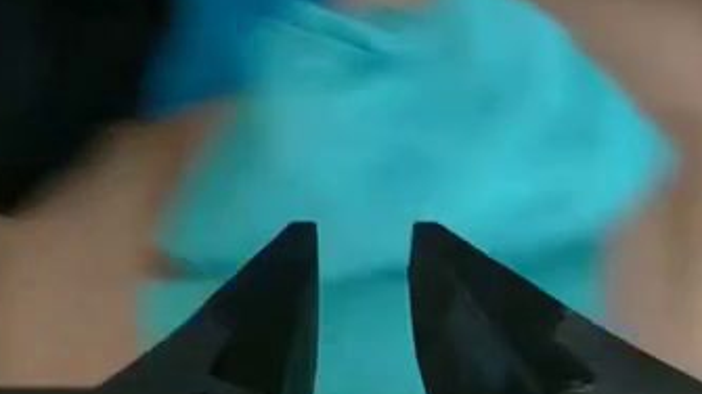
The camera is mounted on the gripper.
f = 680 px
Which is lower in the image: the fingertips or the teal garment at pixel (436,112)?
the fingertips
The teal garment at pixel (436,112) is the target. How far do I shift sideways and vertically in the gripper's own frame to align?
1.9 inches to the right and 1.6 inches down
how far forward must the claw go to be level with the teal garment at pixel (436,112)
8.0 inches
